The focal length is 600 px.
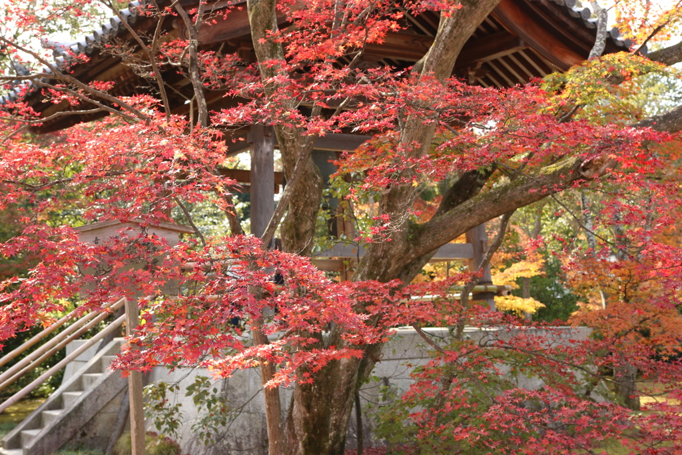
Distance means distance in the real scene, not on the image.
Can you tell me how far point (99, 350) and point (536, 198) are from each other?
5.83 m

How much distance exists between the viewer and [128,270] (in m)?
4.22

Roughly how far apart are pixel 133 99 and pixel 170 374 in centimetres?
311

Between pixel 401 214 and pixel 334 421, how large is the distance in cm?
190

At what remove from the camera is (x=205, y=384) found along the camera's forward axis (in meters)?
6.13

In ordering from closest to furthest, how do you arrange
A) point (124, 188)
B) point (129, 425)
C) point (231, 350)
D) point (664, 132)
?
point (124, 188), point (664, 132), point (231, 350), point (129, 425)

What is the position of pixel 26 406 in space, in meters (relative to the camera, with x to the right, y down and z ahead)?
(-5.04, 2.87, 9.66)

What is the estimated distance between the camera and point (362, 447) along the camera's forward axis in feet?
19.2

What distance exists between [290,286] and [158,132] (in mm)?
1756

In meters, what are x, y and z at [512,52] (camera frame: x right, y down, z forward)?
(2.16, -2.21, 7.60)

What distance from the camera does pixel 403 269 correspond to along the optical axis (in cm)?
560

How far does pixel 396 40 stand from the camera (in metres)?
7.60

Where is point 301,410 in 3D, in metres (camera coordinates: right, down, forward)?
(-0.35, 1.62, 5.32)

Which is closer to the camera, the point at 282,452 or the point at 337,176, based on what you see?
the point at 282,452

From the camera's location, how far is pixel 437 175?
4.83m

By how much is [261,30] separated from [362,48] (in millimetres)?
877

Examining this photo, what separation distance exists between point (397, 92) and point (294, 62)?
3.28 ft

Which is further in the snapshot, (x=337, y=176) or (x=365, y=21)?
(x=337, y=176)

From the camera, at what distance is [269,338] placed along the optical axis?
21.7 ft

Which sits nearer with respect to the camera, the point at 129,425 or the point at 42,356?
the point at 42,356

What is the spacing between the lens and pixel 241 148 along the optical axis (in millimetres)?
7590

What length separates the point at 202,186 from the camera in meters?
3.94

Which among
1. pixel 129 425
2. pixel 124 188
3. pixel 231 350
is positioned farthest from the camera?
pixel 129 425
